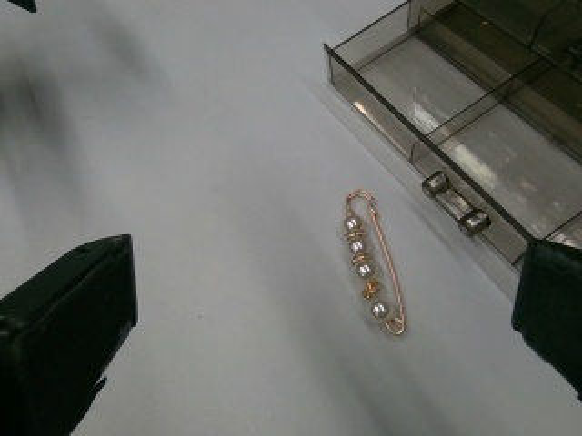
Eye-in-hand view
I'm wondering how far the drawer handle near (x=471, y=220) is from the pearl hair clip near (x=381, y=311). Roughly is fine.
Answer:
~0.06 meters
Along its longest axis, how long is the pearl hair clip? Roughly is fine.
Answer:
~0.08 meters
